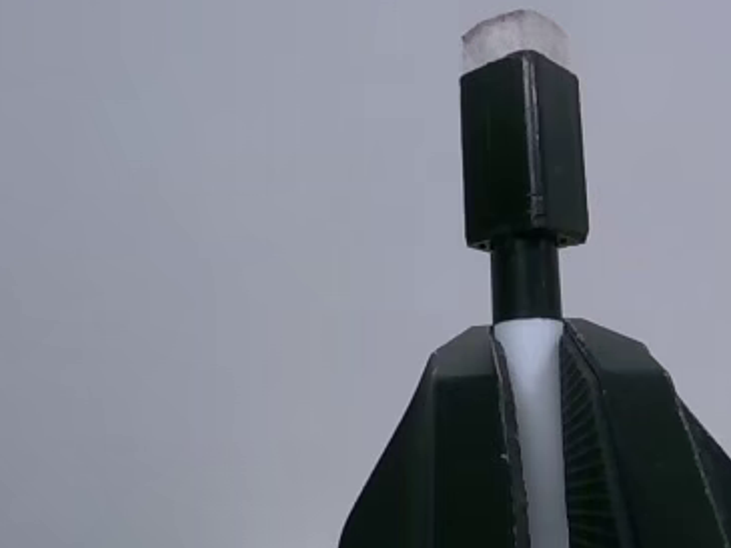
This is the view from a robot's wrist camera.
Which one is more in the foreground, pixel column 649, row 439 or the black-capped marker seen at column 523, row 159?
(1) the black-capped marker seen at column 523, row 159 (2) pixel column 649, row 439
2
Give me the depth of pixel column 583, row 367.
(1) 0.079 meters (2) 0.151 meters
1
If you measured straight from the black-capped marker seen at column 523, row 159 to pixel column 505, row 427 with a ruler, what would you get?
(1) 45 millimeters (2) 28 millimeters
1
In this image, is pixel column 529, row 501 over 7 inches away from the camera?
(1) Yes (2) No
2
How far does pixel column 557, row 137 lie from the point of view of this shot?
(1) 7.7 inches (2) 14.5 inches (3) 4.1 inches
3
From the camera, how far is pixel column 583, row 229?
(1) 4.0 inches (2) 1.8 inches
1
